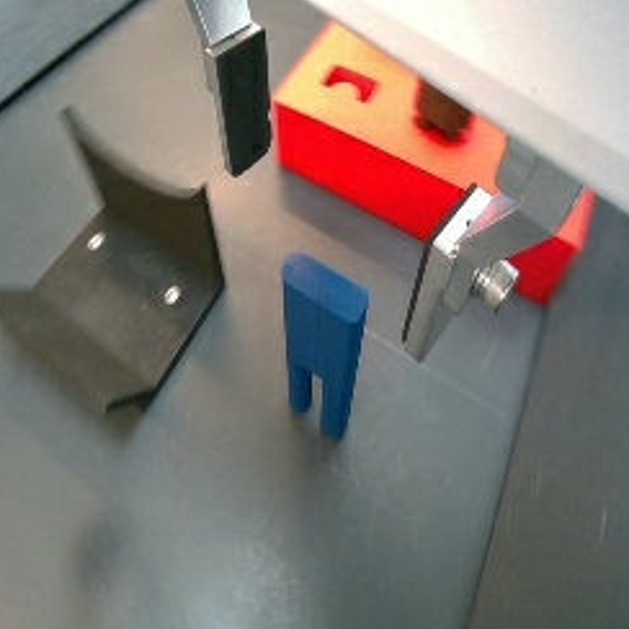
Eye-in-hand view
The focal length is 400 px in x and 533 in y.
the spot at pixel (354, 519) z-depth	23.0 centimetres
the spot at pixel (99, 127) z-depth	37.2 centimetres
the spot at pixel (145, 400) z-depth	25.8 centimetres
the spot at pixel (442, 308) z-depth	11.7 centimetres
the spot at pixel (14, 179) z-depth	34.2 centimetres
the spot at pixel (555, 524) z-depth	20.0 centimetres
